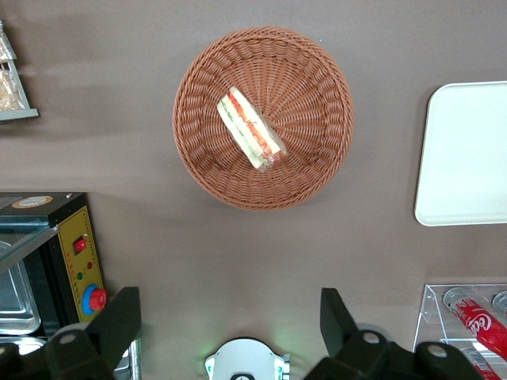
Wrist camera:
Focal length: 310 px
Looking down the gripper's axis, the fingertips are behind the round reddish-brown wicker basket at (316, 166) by 39 cm.
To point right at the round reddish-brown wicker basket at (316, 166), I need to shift 12 cm to the right and 4 cm up.
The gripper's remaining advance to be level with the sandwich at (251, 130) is 31 cm.
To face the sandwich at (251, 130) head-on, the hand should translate 1 cm to the right and 10 cm up.
